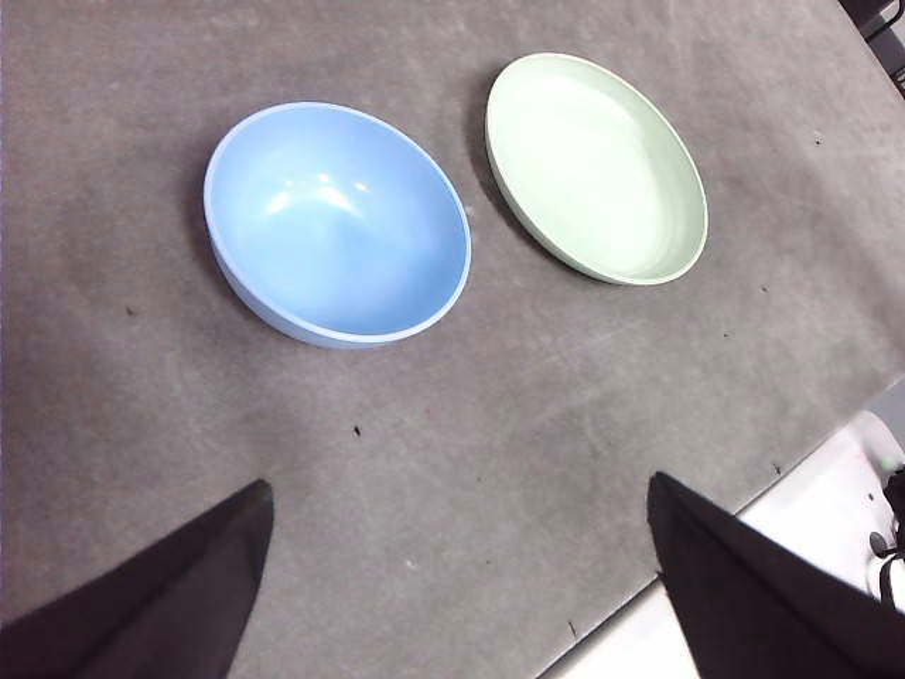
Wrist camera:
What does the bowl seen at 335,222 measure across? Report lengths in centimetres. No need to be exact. 14 centimetres
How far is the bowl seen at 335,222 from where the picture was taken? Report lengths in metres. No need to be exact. 0.37 metres
